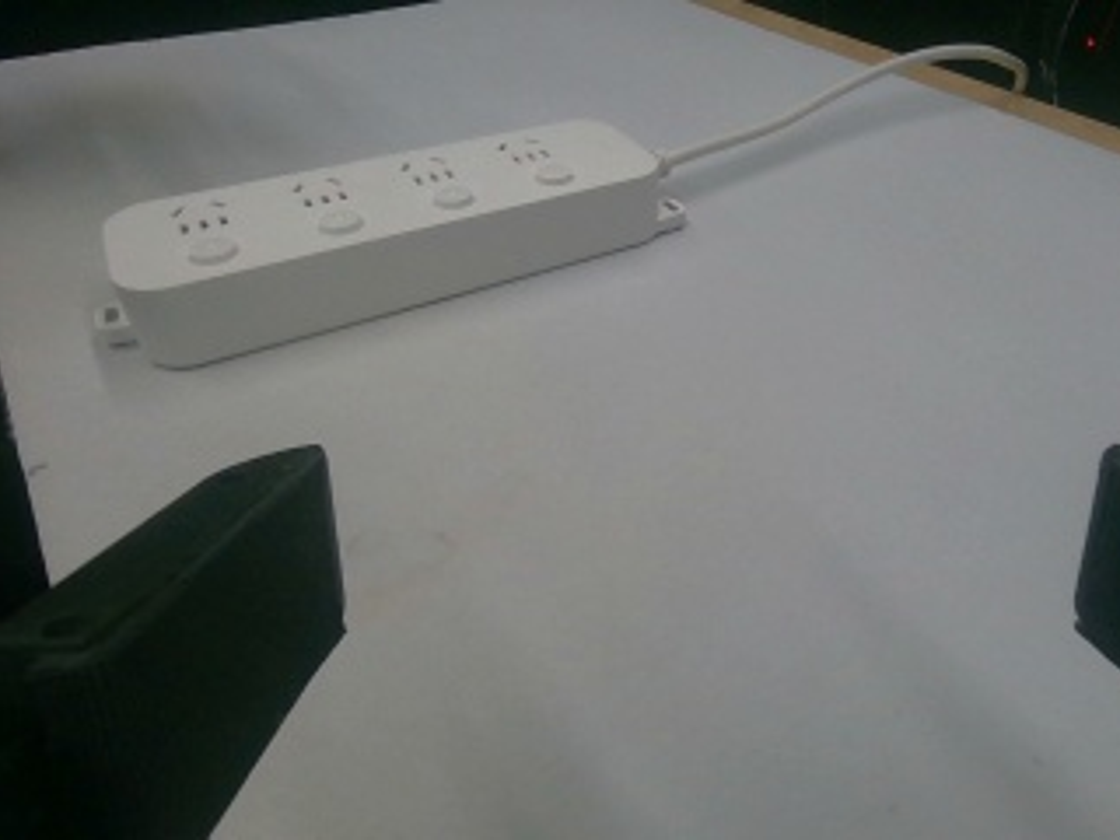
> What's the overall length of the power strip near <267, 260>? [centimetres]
19.1
